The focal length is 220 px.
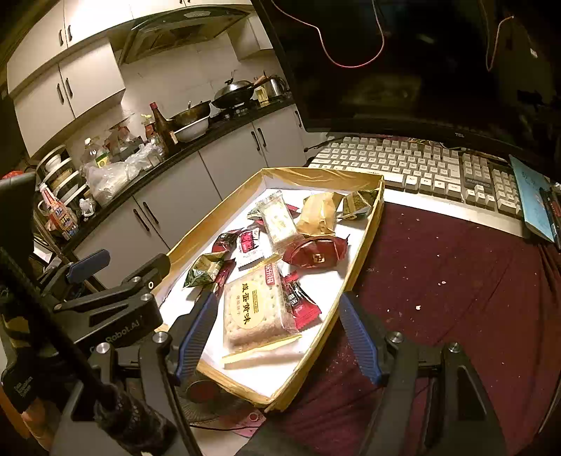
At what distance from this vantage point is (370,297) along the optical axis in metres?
0.196

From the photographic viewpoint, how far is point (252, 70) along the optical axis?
1473 millimetres

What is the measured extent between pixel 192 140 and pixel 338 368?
109.1cm

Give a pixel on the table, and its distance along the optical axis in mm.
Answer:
[456, 281], 169 mm

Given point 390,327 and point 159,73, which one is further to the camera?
point 159,73

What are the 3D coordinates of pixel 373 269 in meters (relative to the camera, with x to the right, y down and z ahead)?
(0.105, 0.035, 0.219)

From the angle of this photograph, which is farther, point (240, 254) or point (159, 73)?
point (159, 73)

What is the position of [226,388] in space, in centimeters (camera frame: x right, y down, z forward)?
(-3.7, 10.8, 12.5)

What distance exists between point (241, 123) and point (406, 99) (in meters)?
0.967

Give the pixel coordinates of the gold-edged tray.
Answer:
(365,225)

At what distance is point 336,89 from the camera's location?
14.00 inches

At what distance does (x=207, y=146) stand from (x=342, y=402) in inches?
43.10

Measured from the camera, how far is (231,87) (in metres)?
1.152

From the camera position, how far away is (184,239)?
292 mm

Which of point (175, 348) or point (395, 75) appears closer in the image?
point (175, 348)

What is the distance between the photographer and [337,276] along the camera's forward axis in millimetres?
225

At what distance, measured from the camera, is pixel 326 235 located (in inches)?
10.20

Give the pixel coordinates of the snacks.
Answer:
[281,246]

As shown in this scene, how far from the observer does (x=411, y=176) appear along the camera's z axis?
0.929ft

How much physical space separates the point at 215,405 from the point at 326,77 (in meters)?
0.981
